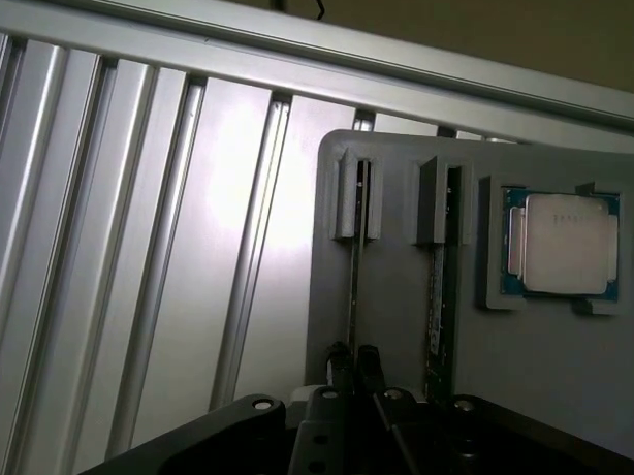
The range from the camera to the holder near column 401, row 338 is 18 centimetres.
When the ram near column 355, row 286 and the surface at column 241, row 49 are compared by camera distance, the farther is the surface at column 241, row 49.
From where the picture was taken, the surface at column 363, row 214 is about 16 centimetres away.
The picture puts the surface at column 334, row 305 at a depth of 18 centimetres.
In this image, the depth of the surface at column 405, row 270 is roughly 18 centimetres.
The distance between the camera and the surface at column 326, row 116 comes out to 19 centimetres.
